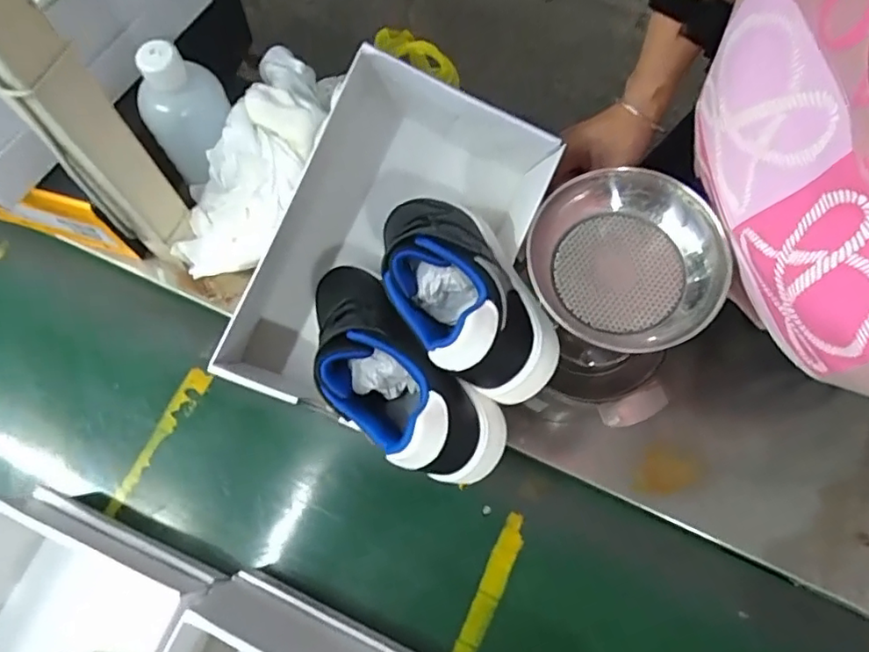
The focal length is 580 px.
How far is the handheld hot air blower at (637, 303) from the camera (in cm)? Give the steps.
Edge pixels: (628, 168), (628, 426)
Physical size parallel to the image plane ≈ 18.7 cm
Size in the image = 426 - 168 = 258 px
Distance from the camera = focal length × physical size / size in the image = 580 × 18.7 / 258 = 42.0 cm
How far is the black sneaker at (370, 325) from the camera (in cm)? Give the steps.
Edge pixels: (316, 290), (490, 474)
Physical size parallel to the image plane ≈ 19.7 cm
Size in the image = √((490 - 316)² + (474 - 290)²) = 253 px
Distance from the camera = focal length × physical size / size in the image = 580 × 19.7 / 253 = 45.2 cm
